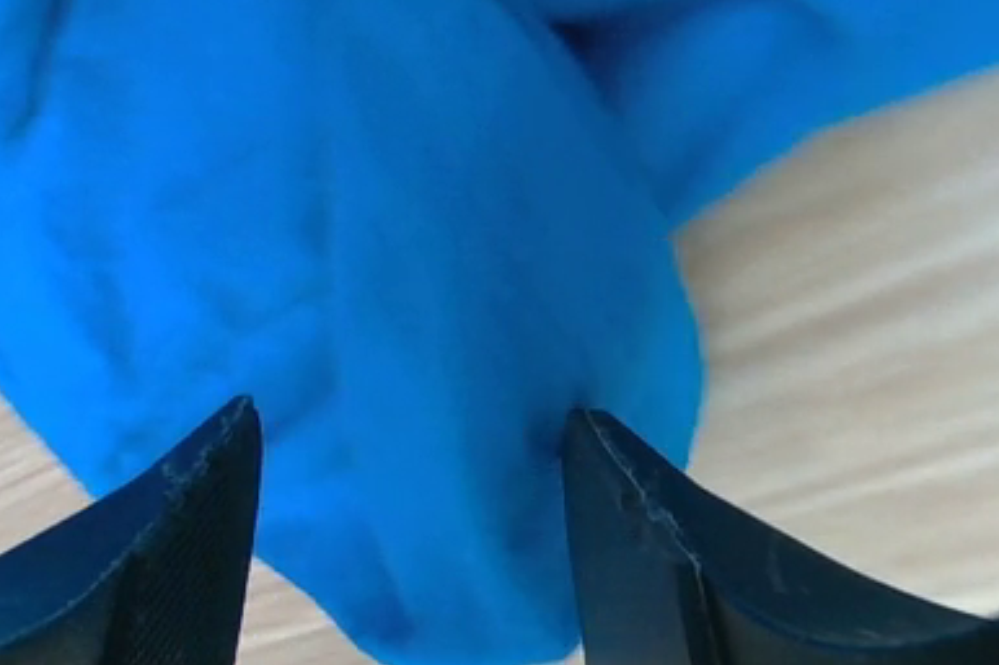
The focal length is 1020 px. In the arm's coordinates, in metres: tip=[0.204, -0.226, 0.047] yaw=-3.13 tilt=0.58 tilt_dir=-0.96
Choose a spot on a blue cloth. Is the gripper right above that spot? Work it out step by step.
Blue cloth: pixel (288, 42)
Spot straight below the gripper: (425, 424)
Offset right in the image ≈ -0.032 m
Offset up in the image ≈ 0.050 m
Image right, in the arm's axes = (cos(yaw), sin(yaw)) = (cos(-3.13), sin(-3.13)) = (-1.000, -0.012)
Image up, in the arm's axes = (-sin(yaw), cos(yaw)) = (0.012, -1.000)
Move = offset right × image right + offset up × image up = -0.032 × (-1.000, -0.012) + 0.050 × (0.012, -1.000) = (0.033, -0.050) m
Target = tip + move = (0.204, -0.226) + (0.033, -0.050) = (0.237, -0.276) m
Length of the move = √(0.033² + (-0.050)²) = 0.060 m
Lined up (within 0.02 m)? 0.060 ≥ 0.02, so no
